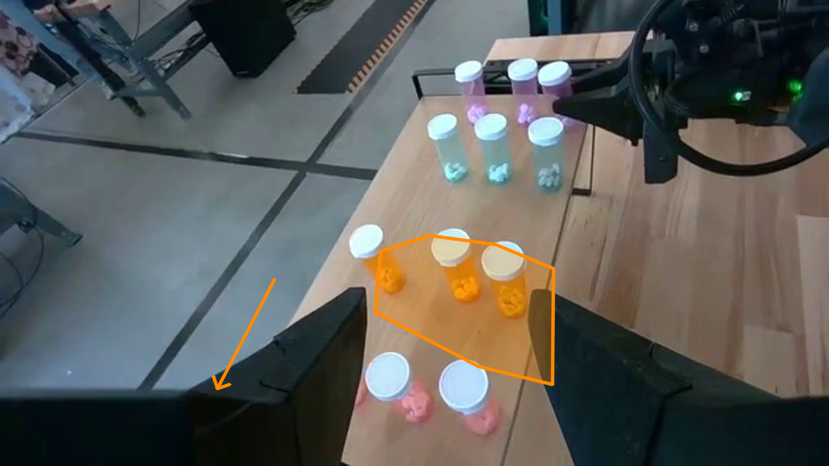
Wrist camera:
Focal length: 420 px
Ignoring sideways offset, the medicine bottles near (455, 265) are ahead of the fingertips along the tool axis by 6 inches.
